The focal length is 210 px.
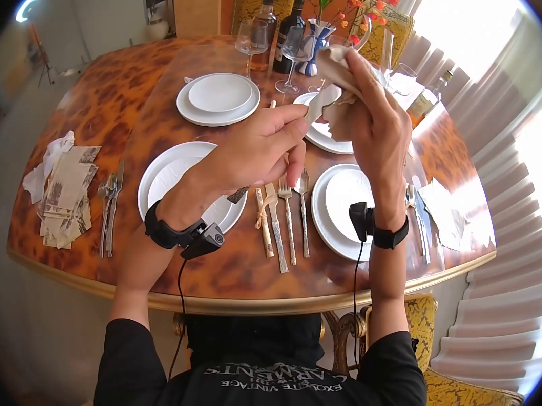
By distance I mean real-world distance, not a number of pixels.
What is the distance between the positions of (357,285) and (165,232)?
37.6cm

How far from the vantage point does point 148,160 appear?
1.394 ft

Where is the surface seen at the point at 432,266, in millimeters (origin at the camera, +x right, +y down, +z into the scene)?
(441, 172, 424)

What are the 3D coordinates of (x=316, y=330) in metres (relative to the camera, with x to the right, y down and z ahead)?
(0.142, 0.395, 0.551)

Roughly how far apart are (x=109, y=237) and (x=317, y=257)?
442mm

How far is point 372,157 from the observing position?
20.7 cm

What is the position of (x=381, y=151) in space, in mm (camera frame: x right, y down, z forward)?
(118, -56, 196)

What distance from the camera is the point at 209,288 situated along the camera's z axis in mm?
351

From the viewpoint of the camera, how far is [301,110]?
0.200 meters

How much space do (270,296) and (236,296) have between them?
0.063 meters

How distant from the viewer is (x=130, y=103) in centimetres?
48.0

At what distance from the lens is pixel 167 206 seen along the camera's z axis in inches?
7.91

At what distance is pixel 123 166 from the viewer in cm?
41.2

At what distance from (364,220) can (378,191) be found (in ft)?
0.246

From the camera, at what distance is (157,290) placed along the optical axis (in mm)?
337

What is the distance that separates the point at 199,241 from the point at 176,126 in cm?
36.6

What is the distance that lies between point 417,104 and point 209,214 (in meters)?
0.773

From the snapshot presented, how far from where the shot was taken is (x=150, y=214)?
0.701 feet

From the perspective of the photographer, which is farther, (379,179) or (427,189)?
(427,189)
